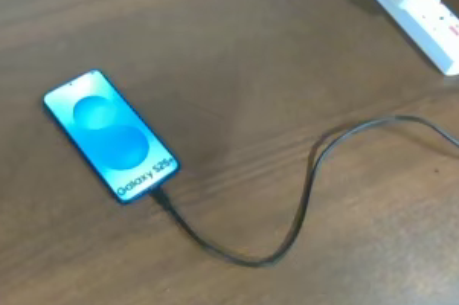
I'm about to grab the phone near 133,162. How wide is it? Roughly is fine. Spell it out. Seven centimetres.
